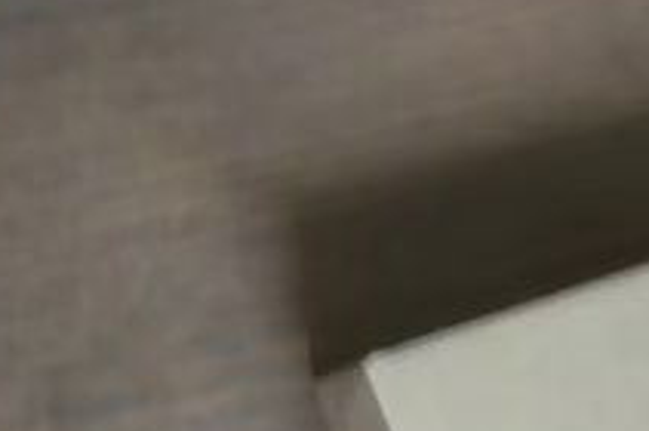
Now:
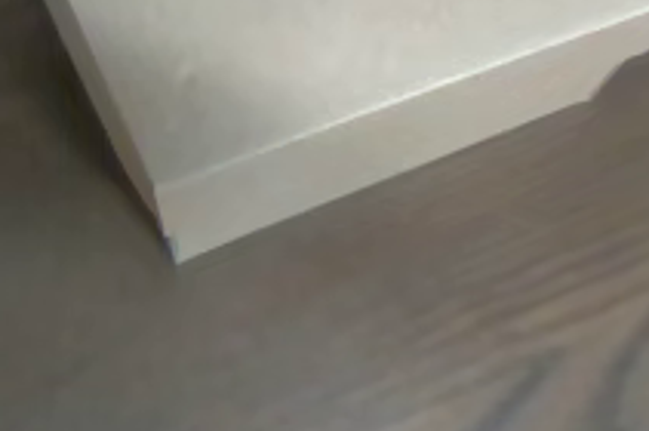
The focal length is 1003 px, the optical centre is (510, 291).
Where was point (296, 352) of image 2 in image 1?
out of view
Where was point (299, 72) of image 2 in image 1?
out of view
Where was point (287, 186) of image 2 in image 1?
out of view
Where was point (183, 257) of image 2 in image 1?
out of view
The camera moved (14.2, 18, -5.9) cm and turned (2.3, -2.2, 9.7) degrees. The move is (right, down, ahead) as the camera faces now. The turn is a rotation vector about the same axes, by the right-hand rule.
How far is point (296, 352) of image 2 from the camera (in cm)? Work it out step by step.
Match in image 1: out of view, so can't triangulate
Estimated depth ≈ 38.8 cm
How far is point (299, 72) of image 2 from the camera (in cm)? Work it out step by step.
Match in image 1: out of view, so can't triangulate
Estimated depth ≈ 30.4 cm
